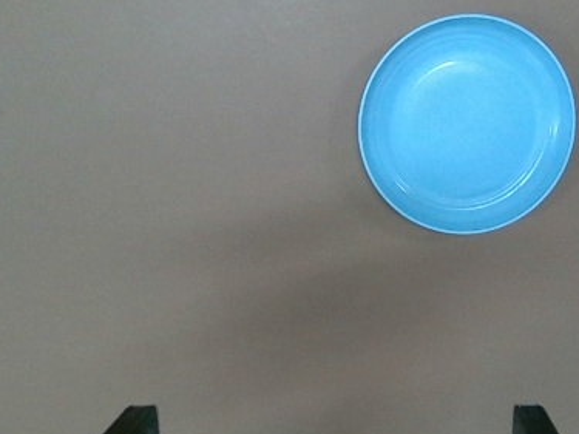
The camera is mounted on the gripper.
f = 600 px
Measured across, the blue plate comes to 8 inches.
